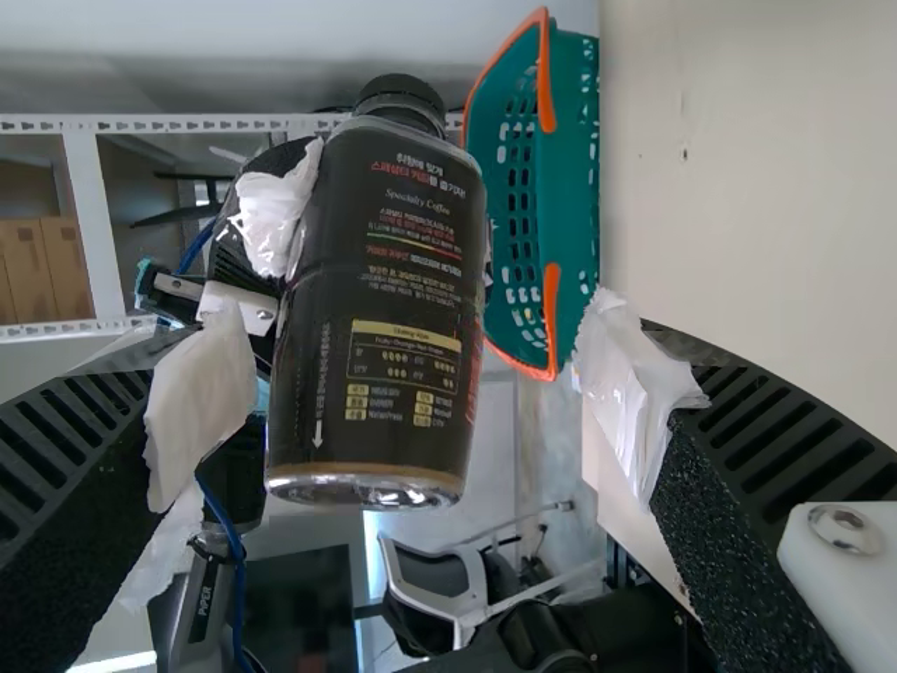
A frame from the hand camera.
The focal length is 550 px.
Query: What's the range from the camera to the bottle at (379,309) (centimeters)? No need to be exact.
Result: The camera is 16 cm from the bottle at (379,309).
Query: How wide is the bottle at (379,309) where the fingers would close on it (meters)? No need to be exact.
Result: The bottle at (379,309): about 0.06 m.
